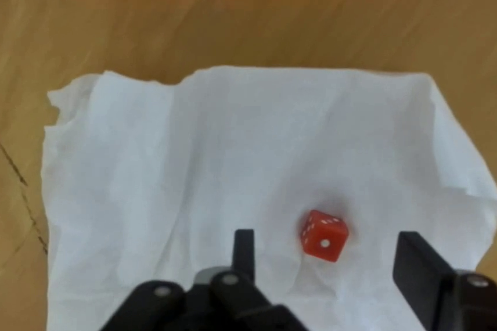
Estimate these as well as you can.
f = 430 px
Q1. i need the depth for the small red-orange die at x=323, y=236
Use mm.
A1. 175 millimetres.

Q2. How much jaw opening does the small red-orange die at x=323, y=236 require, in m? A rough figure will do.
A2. 0.02 metres.

